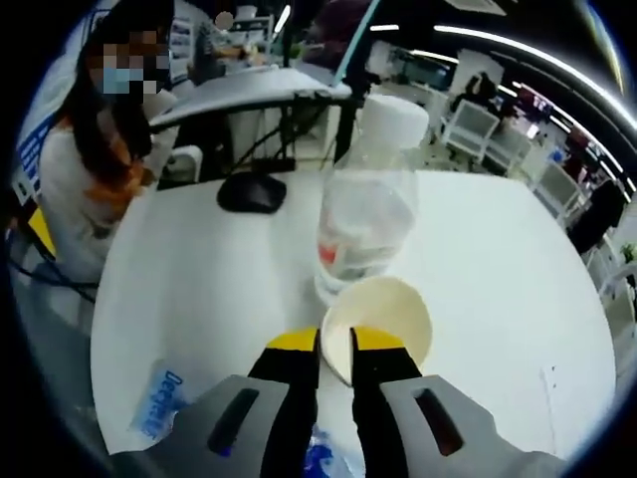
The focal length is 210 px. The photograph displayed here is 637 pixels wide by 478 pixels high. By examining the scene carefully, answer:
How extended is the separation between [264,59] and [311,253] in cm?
369.7

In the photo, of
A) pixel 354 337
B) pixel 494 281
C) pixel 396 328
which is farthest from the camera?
pixel 494 281

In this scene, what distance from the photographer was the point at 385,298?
0.128 metres

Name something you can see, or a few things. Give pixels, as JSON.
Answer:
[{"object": "water bottle", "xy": [366, 214]}, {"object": "paper cup", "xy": [379, 324]}]

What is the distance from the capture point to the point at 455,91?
8.515 feet

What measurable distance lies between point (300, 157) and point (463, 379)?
1.831m

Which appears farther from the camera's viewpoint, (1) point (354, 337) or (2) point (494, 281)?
(2) point (494, 281)

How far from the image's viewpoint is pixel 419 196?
339mm

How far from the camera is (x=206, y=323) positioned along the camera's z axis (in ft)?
0.532

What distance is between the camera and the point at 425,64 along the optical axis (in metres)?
2.762

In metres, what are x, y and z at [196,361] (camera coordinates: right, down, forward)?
(-0.117, 0.115, 0.135)

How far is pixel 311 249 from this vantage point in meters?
0.237

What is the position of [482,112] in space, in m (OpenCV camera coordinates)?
(1.534, -1.206, 1.424)

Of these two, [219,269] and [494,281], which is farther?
[494,281]

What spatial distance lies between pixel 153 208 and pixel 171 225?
70mm

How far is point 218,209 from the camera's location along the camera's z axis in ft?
0.861

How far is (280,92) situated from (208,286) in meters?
0.230

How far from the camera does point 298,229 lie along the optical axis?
0.837ft
